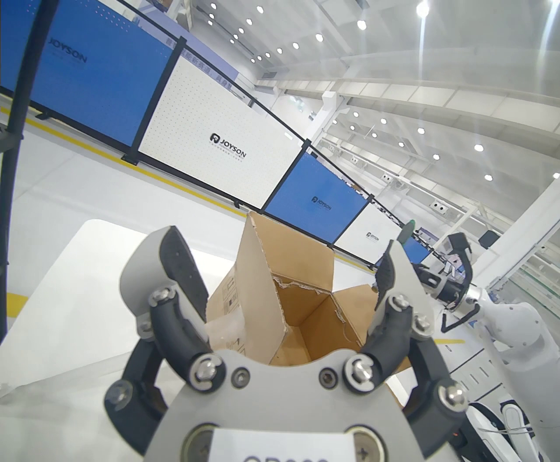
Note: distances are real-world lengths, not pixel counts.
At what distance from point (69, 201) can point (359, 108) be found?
7607 millimetres

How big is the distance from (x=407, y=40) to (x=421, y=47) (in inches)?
13.46

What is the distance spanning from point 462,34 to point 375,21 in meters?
1.94

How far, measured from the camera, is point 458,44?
12.554 ft

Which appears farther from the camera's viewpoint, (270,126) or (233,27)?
(233,27)

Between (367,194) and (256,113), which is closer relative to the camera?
(256,113)

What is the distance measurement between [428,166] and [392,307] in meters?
7.82

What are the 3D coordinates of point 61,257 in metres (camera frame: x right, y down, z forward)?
(-0.428, 0.050, 0.373)

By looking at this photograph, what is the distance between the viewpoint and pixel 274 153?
2345 millimetres

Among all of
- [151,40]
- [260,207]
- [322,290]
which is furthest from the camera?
[260,207]

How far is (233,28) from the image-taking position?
6.60 meters

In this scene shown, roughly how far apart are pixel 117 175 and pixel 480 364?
4158 mm

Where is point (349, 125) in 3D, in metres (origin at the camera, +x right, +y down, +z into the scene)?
(2.327, -3.788, 7.418)

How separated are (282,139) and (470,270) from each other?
220.8 cm

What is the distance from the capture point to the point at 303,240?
22.08 inches

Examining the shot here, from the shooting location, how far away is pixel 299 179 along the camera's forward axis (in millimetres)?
2619

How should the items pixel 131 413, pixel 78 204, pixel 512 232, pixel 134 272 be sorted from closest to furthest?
pixel 131 413
pixel 134 272
pixel 78 204
pixel 512 232

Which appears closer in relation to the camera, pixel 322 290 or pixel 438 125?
pixel 322 290

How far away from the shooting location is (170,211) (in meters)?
1.78

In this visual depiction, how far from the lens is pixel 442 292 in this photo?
41.9 cm

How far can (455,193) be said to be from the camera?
5.75 meters

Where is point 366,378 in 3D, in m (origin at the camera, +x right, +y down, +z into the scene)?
(0.023, 0.041, 0.057)

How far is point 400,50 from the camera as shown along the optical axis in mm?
4726
